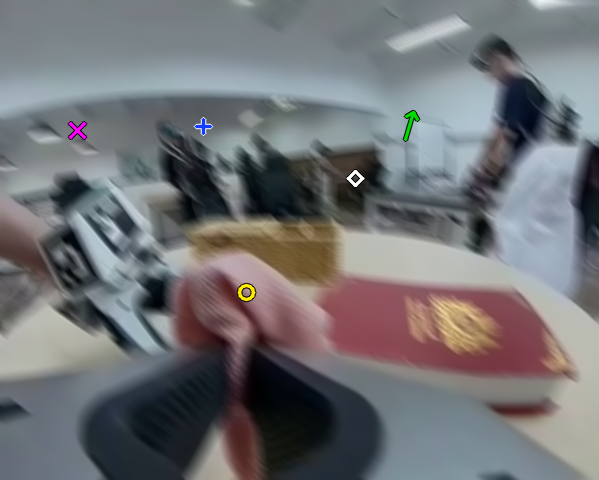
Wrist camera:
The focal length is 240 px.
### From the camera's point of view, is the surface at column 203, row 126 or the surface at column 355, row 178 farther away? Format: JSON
{"value": "surface at column 355, row 178"}

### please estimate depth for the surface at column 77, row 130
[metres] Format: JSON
{"value_m": 2.98}

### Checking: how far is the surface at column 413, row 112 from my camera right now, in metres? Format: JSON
{"value_m": 4.37}

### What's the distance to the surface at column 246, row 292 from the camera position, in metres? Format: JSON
{"value_m": 0.10}

